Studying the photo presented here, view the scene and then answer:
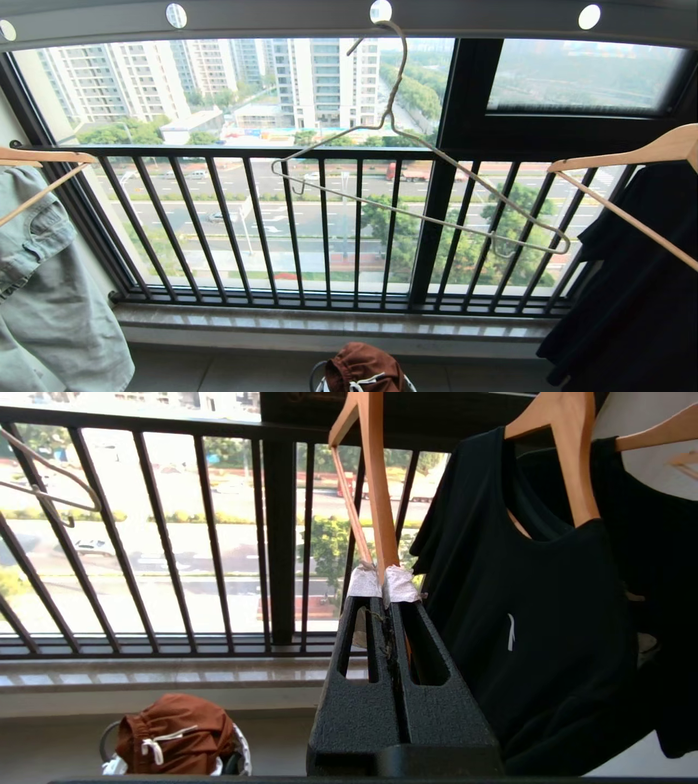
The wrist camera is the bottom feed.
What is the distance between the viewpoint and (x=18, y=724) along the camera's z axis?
1.358 meters

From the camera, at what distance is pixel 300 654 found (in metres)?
1.419
